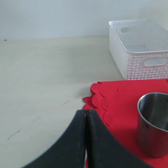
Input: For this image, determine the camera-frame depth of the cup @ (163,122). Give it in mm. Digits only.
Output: 299
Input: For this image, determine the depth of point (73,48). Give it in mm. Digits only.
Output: 591
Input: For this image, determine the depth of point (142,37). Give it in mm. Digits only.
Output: 580
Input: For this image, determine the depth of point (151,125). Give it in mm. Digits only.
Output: 237
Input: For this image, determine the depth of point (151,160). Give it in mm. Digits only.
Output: 279
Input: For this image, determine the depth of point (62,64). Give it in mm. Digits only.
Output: 509
